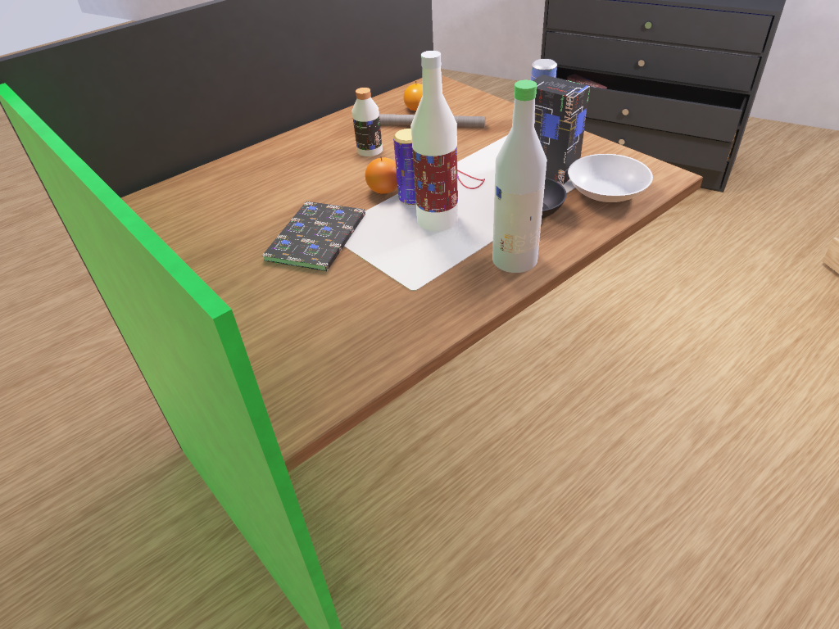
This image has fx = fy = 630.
(1) How much distance separates the camera from the book at (315, 236) in centimetres?
Solution: 112.1
(2) Work out how far the surface at (400, 197) is from the camera's viewpoint. Give it in centimetres.
Solution: 120.0
(3) The book at (315, 236) and the bottle at (434, 151): distance in centimetres?
Solution: 26.4
(4) Say the depth of the bottle at (434, 151). Give it in centimetres.
Solution: 102.6
(5) I need to know which of the surface at (614, 156) and the surface at (729, 463) is farther from the camera.
Solution: surface at (729, 463)
